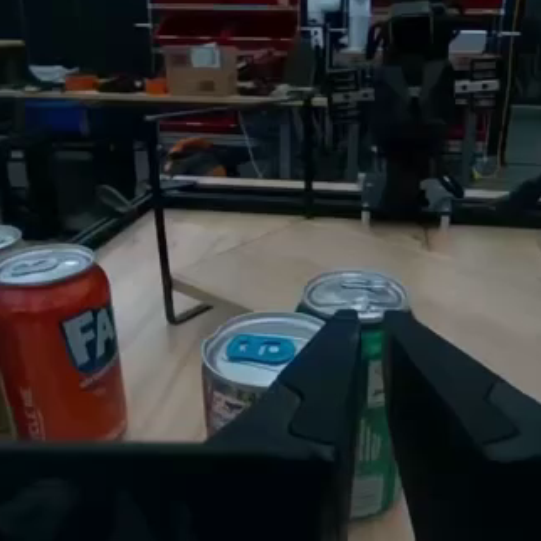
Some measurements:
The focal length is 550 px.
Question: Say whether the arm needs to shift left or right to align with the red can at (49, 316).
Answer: Left.

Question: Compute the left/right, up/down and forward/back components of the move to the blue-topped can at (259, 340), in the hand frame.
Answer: Left 3.6 cm, down 5.1 cm and forward 8.8 cm.

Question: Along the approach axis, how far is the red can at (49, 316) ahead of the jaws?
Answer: 15.6 cm.

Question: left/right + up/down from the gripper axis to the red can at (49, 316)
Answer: Left 15.5 cm and down 7.7 cm.

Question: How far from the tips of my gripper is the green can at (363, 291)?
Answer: 15.8 cm.

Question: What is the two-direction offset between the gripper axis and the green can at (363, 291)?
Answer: Right 0.8 cm and down 5.8 cm.

